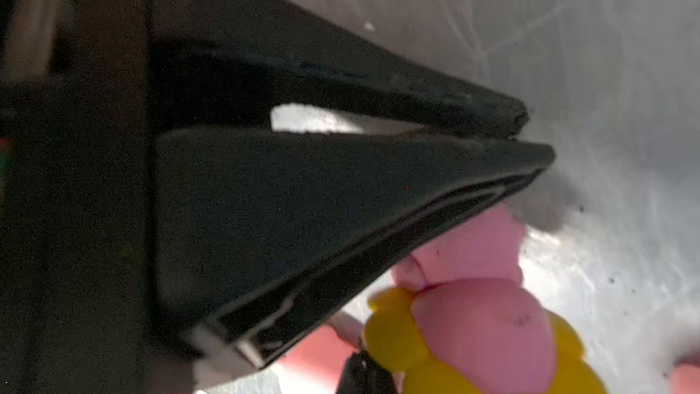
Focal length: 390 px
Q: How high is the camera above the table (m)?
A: The lens's height over the table is 0.123 meters.
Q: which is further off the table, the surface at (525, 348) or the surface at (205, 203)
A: The one that's higher is the surface at (205, 203).
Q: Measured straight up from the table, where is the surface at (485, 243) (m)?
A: Relative to the table, the height of the surface at (485, 243) is 0.032 meters.
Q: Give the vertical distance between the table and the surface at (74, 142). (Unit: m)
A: The surface at (74, 142) is 0.095 meters above the table.
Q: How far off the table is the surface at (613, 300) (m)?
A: The surface at (613, 300) is 0.000 meters above the table.
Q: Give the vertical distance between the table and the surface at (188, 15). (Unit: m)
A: The surface at (188, 15) is 0.074 meters above the table.
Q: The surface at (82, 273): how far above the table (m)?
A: The surface at (82, 273) is 0.103 meters above the table.
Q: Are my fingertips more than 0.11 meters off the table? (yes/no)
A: no
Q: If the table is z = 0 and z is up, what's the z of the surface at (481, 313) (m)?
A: Measured up from the table, the surface at (481, 313) is at 0.048 meters.
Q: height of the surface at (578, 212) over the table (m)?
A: Measured up from the table, the surface at (578, 212) is at 0.000 meters.
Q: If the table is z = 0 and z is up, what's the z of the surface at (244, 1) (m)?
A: Relative to the table, the height of the surface at (244, 1) is 0.065 meters.
